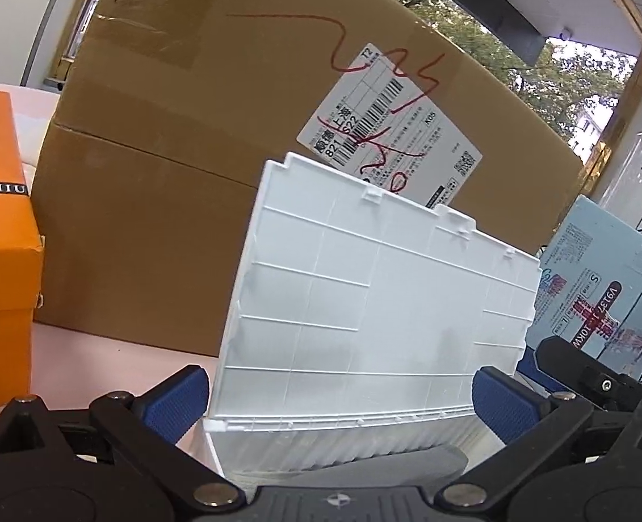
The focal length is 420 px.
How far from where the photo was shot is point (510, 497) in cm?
5.9

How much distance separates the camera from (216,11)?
190 millimetres

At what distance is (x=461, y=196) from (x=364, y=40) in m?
0.141

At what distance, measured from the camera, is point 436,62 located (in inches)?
9.75

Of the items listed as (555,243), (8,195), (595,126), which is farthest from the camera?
(595,126)

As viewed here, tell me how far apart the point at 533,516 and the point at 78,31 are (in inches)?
72.80

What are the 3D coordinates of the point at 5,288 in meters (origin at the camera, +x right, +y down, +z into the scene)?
(-0.139, 0.011, 0.149)

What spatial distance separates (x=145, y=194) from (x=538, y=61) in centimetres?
473.9

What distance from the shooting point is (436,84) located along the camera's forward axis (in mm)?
255

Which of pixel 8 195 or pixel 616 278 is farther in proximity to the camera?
pixel 616 278

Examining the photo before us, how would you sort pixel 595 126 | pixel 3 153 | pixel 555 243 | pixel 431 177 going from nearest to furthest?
pixel 3 153, pixel 431 177, pixel 555 243, pixel 595 126

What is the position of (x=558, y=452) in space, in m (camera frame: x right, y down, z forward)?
(0.047, 0.039, 0.069)

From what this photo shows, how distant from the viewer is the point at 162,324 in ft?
0.921

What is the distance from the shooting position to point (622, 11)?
6.824ft

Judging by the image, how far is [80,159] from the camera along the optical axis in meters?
0.201

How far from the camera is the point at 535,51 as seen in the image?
146.35 inches

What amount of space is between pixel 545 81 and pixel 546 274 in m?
4.070

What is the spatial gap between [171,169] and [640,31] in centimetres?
354.2

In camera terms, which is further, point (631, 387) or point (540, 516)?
point (631, 387)

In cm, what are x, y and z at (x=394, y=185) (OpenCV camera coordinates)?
(4.9, -5.1, 28.0)

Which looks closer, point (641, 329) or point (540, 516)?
point (540, 516)

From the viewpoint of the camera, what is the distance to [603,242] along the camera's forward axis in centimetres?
49.6
